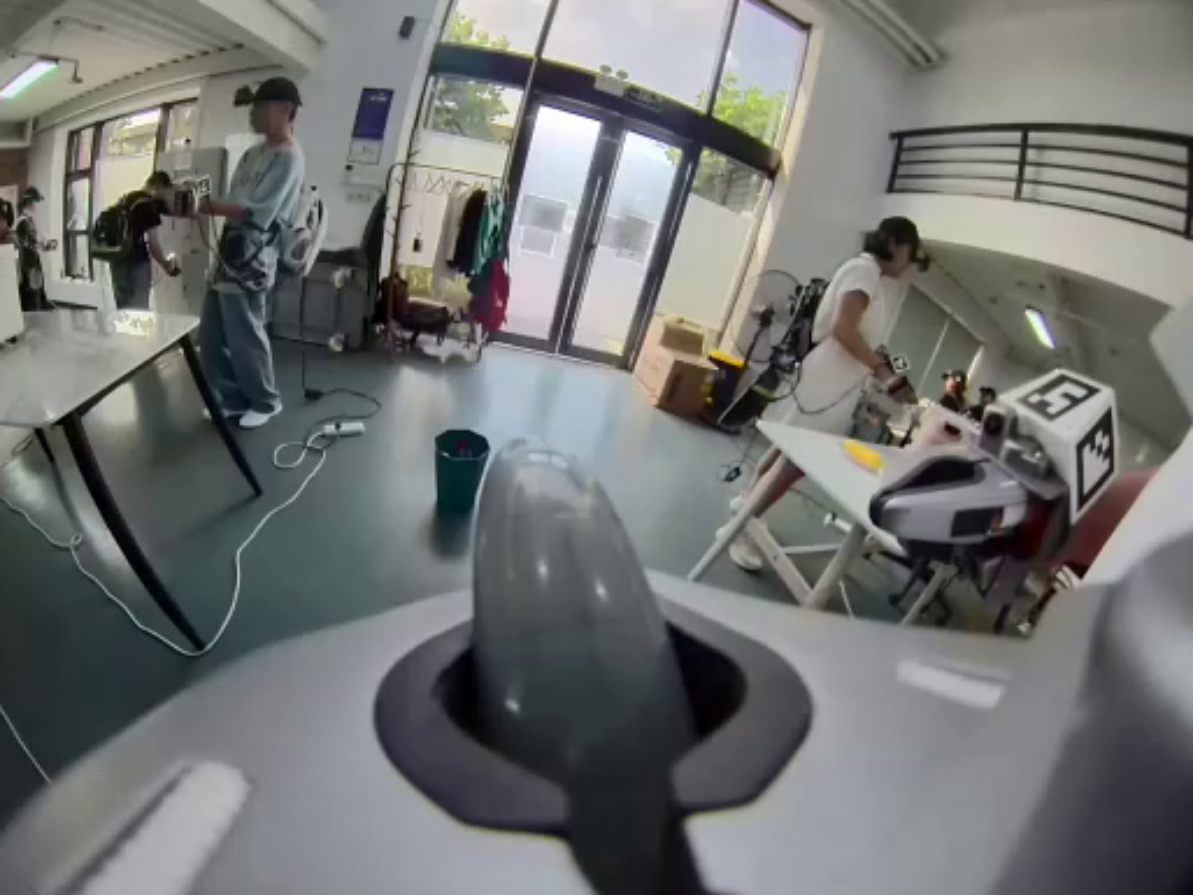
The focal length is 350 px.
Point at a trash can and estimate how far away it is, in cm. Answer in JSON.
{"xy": [456, 482], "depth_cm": 127.8}
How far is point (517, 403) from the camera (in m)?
2.385
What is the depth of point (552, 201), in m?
2.909
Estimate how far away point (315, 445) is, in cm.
144.9
